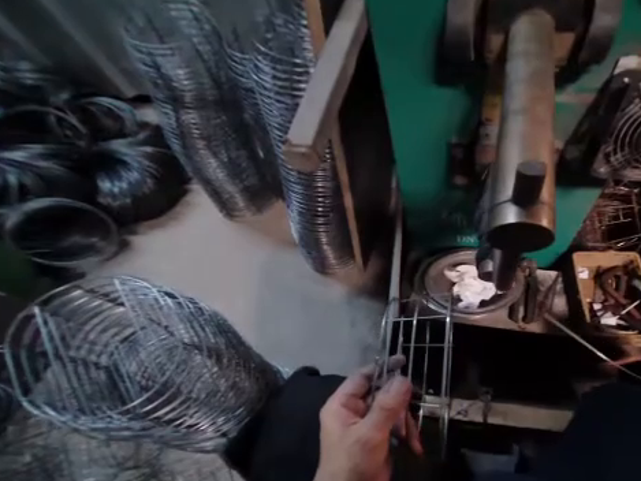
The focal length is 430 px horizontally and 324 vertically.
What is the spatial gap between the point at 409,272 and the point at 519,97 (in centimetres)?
67.4

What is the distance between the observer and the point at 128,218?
1472mm

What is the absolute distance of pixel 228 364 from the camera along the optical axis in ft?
1.764

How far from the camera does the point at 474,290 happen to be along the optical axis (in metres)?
0.786

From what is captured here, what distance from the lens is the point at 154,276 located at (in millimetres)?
1323

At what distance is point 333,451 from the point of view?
297 mm

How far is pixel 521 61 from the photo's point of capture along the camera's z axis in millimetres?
333

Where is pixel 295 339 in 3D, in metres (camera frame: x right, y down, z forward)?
(-0.056, 0.313, 1.043)

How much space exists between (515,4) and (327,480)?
53.1 centimetres

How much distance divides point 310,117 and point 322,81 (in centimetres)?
6.0

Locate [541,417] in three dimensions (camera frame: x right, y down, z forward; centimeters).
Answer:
(40.5, 43.8, 68.2)

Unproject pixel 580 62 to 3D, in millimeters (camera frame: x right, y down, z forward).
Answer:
(256, -234, 408)

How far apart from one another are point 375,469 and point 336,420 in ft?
0.177

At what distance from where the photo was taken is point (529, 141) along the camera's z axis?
0.272 meters

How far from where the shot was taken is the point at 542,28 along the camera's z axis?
354 millimetres

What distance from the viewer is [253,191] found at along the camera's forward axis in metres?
1.339
